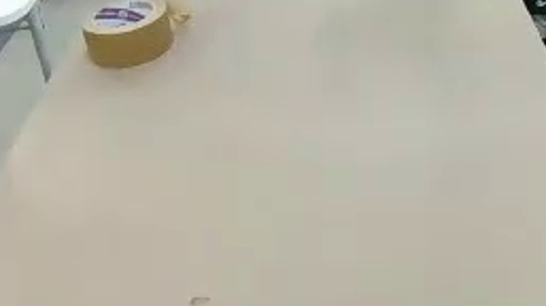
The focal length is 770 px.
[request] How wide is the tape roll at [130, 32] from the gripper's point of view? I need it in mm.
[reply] Roughly 107 millimeters.
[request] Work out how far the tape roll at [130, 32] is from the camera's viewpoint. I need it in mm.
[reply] Roughly 898 millimeters.
